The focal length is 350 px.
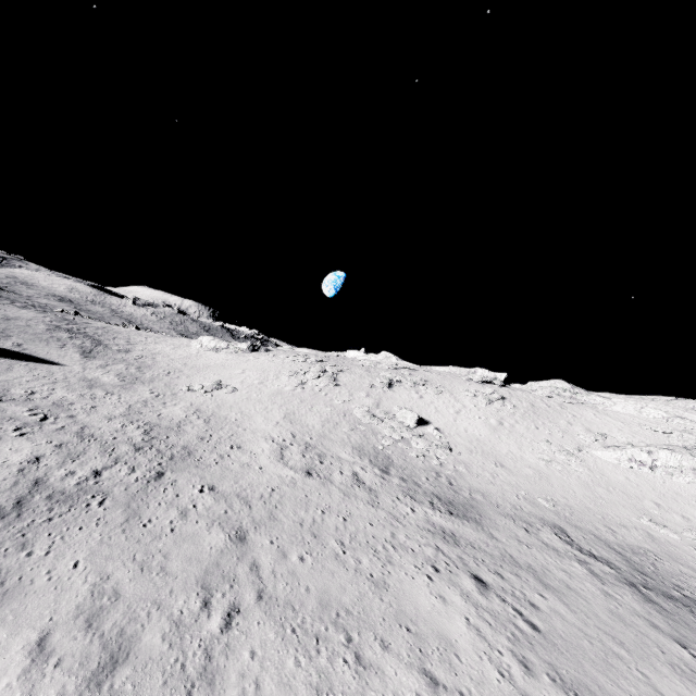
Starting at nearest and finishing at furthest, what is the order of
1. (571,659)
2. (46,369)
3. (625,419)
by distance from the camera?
(571,659) < (46,369) < (625,419)

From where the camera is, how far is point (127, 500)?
15.5m

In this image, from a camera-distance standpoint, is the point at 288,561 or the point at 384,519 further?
the point at 384,519

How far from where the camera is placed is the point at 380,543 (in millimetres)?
16031

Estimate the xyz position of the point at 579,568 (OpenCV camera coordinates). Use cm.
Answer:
(1170, 1115, 1762)

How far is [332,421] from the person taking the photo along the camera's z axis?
33.2 metres

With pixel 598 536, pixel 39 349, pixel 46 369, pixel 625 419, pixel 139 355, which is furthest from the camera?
pixel 139 355

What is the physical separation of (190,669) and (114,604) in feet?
10.8

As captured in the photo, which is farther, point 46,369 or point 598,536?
point 46,369

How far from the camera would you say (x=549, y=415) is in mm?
40438

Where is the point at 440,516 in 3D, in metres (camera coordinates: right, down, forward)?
(5.41, 9.78, 20.25)

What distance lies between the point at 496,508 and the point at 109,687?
21584mm

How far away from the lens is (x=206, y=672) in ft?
29.7

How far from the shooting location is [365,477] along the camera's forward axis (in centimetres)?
2355

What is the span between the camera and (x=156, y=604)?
10.7 metres

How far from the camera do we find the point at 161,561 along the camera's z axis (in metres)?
12.4

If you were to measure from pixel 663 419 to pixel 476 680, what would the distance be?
46.9 m

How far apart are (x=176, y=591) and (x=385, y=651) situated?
6.86 metres

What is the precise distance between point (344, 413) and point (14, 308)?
6266 centimetres

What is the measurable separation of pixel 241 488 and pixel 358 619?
30.8 feet

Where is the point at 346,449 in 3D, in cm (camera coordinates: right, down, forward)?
(-13, 823, 2816)

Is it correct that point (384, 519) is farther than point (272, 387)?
No

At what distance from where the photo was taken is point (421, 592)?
1334cm
